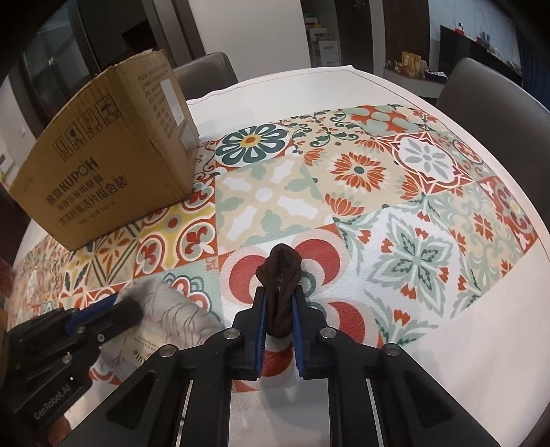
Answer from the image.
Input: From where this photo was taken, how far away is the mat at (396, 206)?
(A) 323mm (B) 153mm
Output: B
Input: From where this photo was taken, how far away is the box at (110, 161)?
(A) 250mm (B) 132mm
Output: B
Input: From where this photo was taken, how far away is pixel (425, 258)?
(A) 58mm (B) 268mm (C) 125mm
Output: C
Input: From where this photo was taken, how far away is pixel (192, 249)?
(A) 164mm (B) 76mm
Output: A
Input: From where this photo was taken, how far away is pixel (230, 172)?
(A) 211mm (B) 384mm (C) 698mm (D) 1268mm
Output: A
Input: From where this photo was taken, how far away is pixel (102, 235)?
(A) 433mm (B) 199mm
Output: B
